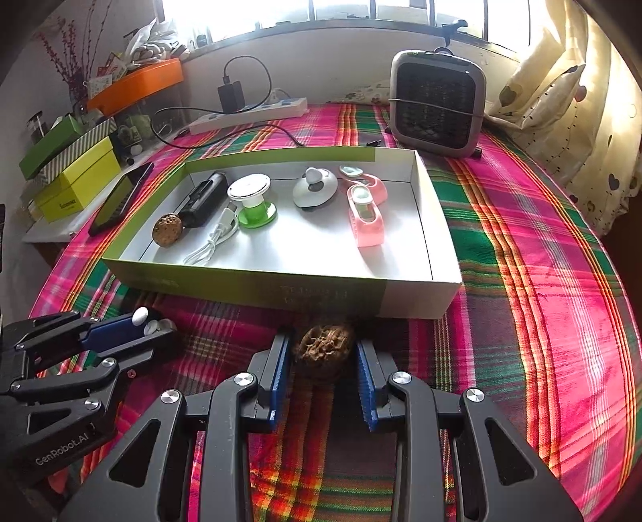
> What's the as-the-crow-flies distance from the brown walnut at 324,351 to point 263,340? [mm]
48 mm
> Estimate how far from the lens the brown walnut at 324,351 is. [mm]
97 mm
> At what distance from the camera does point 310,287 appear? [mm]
116 mm
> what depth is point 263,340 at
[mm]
131 mm
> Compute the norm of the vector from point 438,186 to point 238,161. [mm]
201 mm
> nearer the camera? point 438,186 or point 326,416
point 326,416
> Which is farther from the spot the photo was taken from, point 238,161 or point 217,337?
point 238,161
